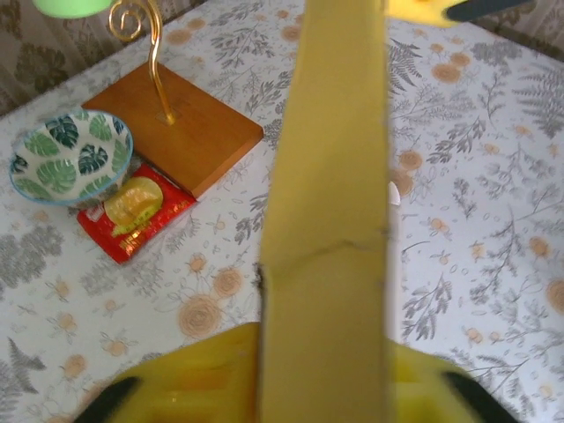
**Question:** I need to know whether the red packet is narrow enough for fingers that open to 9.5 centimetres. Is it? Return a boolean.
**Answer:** True

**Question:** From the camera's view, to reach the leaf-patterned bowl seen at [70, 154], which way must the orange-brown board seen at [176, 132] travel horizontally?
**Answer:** left

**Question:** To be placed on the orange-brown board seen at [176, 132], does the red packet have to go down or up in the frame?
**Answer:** up

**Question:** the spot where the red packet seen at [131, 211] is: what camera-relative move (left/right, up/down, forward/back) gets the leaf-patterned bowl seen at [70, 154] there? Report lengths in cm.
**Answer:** right by 8.6, down by 6.7 and back by 3.2

